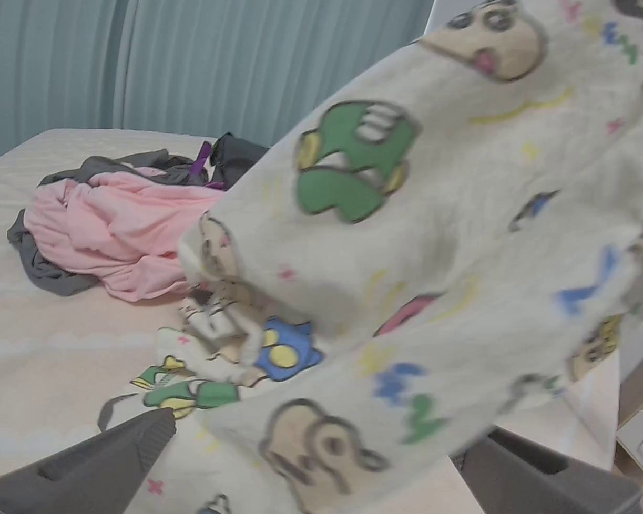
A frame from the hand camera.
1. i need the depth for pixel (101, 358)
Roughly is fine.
14 centimeters.
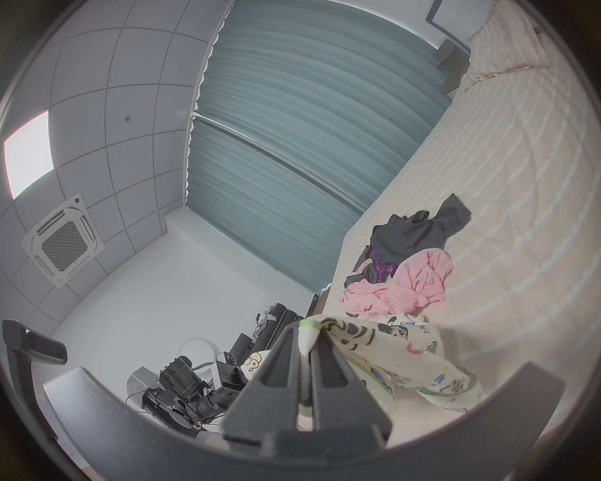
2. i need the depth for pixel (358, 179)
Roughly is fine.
147 centimeters.
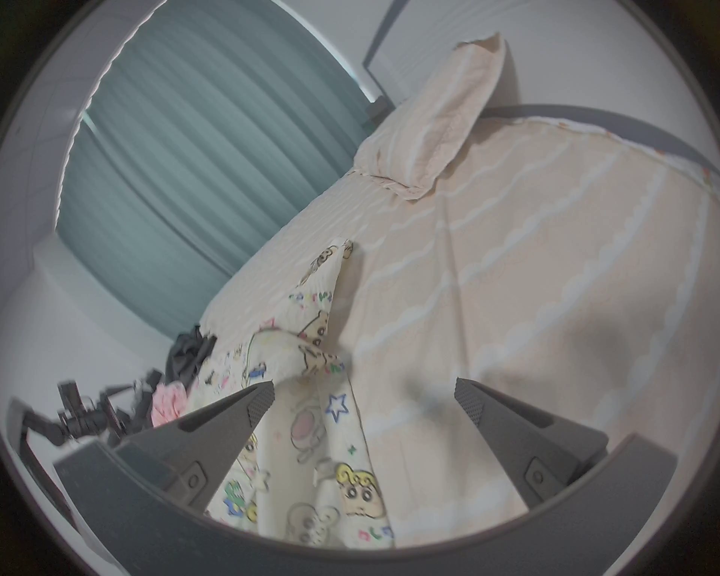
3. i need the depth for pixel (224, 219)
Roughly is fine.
128 centimeters.
